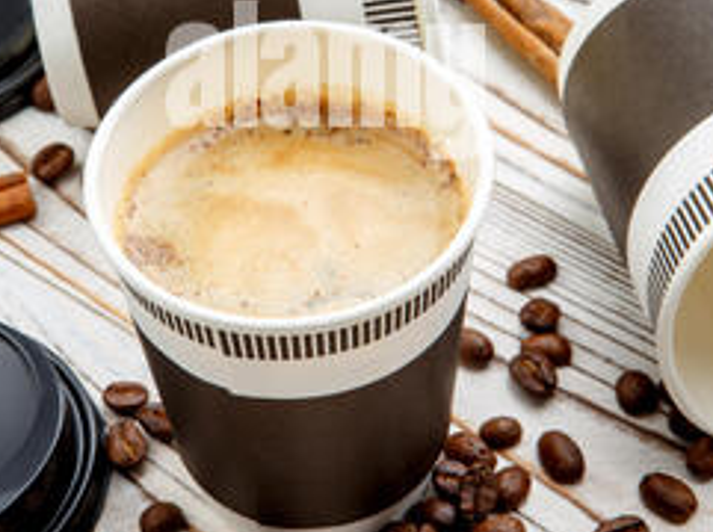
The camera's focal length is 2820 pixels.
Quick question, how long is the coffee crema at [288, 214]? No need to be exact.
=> It comes to about 7 centimetres.
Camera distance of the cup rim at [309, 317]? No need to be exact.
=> Roughly 53 centimetres.
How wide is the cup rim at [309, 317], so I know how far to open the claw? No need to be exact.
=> Approximately 8 centimetres.
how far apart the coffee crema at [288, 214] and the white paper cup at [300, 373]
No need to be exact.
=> That's roughly 4 centimetres.
